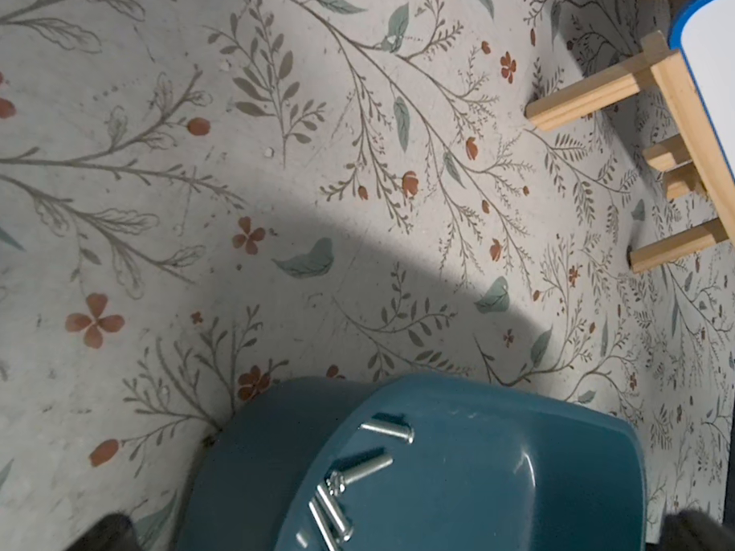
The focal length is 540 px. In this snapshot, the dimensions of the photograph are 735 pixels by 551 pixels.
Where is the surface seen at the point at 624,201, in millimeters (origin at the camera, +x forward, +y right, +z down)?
(420, 207, -56)

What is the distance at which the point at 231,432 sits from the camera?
0.176 metres

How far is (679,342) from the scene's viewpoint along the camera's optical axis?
518mm

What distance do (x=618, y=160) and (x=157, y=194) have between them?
1.184 feet

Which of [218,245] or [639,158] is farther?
[639,158]

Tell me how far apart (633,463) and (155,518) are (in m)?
0.229

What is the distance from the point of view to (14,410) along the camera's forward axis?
0.487ft

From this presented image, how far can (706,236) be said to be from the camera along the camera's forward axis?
0.384 meters

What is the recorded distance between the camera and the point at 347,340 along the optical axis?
0.226 meters

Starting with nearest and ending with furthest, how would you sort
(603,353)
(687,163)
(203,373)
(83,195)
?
(83,195), (203,373), (687,163), (603,353)

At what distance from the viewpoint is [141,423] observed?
17.1cm

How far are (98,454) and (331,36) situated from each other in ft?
0.522

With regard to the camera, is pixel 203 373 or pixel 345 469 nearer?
pixel 203 373

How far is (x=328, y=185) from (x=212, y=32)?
0.220 feet

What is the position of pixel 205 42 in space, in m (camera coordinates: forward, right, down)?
(0.177, -0.053, -0.073)

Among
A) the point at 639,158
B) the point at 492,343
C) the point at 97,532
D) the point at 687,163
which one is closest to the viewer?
the point at 97,532

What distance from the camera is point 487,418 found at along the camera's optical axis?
287 millimetres

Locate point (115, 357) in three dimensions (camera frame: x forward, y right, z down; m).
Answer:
(0.164, -0.074, 0.022)

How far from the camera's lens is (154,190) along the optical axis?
0.169m

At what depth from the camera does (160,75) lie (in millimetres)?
168

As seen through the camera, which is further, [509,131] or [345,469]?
[509,131]

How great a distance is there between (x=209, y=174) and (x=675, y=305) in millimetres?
481

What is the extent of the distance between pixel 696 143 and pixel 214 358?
0.270m
